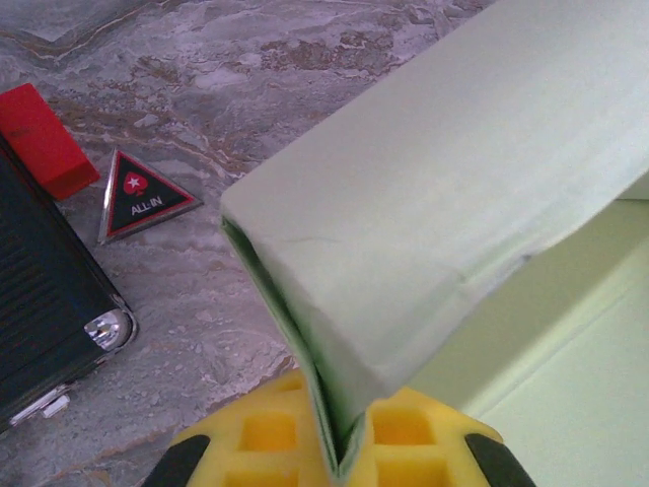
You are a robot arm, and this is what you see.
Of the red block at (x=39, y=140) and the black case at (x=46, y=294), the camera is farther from the red block.
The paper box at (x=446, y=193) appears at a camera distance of 56 mm.
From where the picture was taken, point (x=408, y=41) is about 353 mm away.
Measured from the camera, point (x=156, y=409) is 244 mm away.
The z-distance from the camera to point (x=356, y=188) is 58 mm.
